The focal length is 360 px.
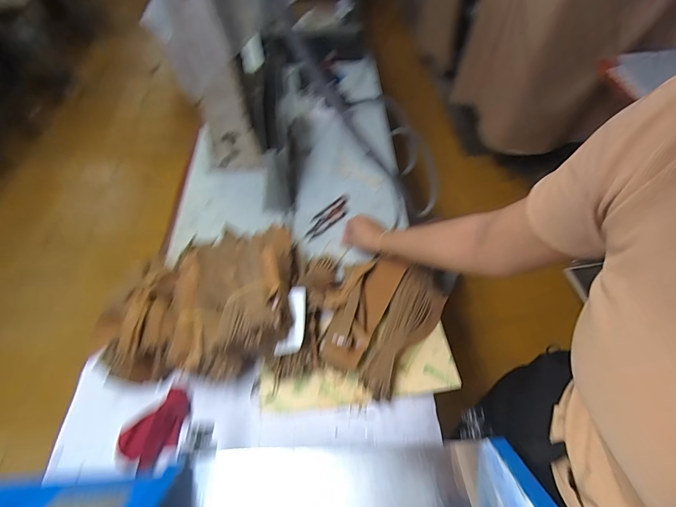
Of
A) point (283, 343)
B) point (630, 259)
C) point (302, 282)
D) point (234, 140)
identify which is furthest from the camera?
point (234, 140)

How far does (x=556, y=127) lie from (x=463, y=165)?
18.71 inches

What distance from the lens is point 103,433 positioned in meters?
0.53

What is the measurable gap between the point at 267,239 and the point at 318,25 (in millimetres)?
778

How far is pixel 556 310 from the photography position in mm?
1419

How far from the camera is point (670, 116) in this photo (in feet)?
0.68

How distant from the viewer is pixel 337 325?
55.7cm

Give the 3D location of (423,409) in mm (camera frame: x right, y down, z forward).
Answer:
(134, 244, 555)

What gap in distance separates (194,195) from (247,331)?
0.42 metres

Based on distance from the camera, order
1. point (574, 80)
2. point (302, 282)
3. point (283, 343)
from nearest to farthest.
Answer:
point (283, 343) < point (302, 282) < point (574, 80)

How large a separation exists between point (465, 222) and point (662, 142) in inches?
9.97

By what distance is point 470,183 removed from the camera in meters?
2.12

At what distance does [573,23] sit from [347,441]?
6.339 ft

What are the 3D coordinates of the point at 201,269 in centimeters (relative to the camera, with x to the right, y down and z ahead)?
(-22.2, 2.6, 58.1)

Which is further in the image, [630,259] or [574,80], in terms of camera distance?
[574,80]

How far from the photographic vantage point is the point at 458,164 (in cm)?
203.2

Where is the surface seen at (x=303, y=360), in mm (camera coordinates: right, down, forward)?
(-54, 167, 552)

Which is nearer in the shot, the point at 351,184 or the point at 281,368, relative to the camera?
the point at 281,368

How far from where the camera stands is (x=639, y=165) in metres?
0.22

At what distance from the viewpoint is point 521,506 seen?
12.66 inches

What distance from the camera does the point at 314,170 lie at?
2.723ft

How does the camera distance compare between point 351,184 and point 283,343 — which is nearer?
point 283,343

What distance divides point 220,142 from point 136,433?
593 millimetres
